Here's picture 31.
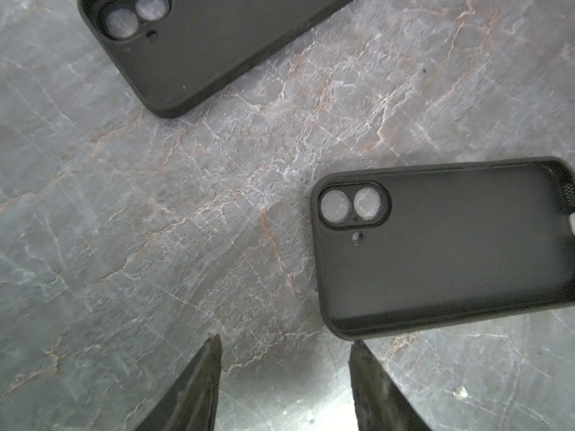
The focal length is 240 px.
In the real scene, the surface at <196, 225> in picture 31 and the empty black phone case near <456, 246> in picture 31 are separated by 13.7 cm, point to point.
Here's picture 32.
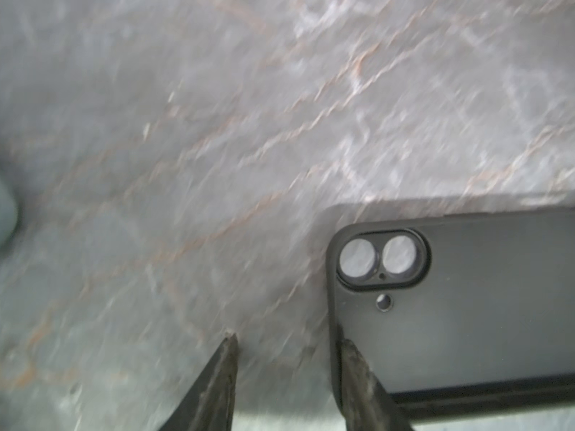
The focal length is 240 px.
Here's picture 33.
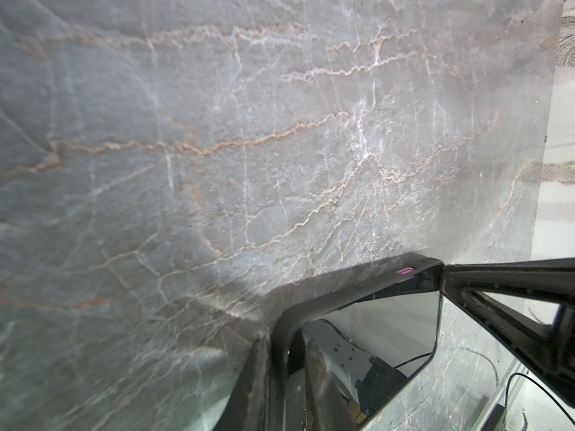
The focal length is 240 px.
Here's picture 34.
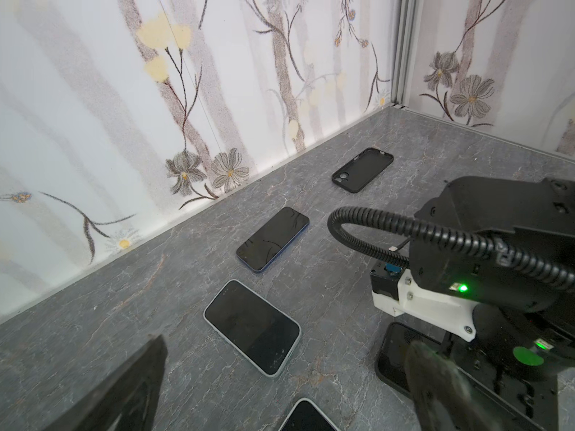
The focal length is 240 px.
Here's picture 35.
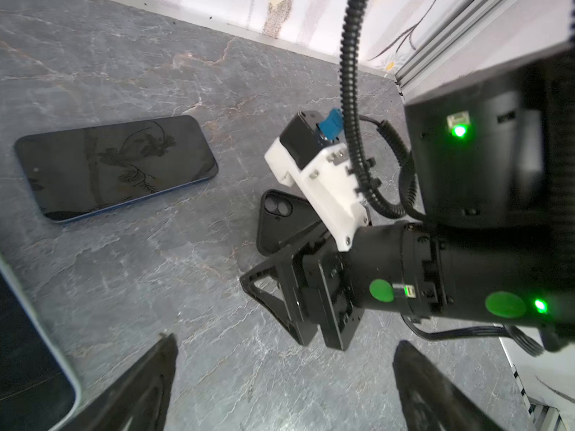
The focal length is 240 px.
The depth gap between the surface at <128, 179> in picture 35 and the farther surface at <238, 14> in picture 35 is 15.4 cm.
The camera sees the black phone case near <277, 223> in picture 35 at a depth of 28.6 cm.
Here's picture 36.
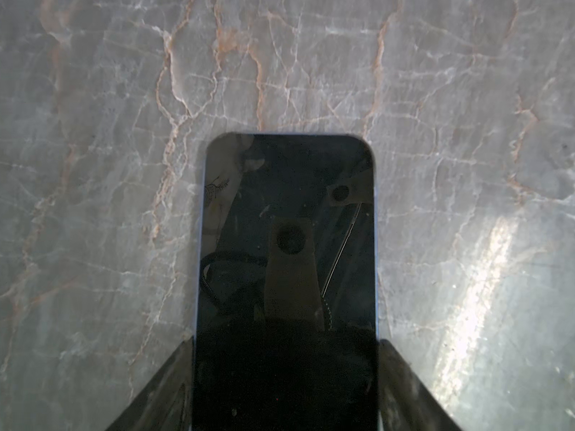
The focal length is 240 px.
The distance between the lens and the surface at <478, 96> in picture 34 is 62.4 cm.
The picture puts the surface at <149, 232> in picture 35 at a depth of 21.8 cm.
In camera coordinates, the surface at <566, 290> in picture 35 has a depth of 10.3 cm.
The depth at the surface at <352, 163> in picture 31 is 13.2 cm.
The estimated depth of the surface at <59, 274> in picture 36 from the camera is 10.6 cm.
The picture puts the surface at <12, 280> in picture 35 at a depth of 16.0 cm.
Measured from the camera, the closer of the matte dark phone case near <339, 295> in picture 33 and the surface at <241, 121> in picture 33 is the surface at <241, 121> in picture 33.
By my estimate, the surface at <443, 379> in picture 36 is 10.0 cm from the camera.
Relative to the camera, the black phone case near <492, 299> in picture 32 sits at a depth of 10.4 cm.
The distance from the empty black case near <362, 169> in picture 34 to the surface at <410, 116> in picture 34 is 27.2 cm.
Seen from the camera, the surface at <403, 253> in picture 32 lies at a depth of 10.2 cm.
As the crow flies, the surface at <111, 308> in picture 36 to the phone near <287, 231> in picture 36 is 8.4 cm.
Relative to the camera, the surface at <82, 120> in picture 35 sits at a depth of 21.7 cm.
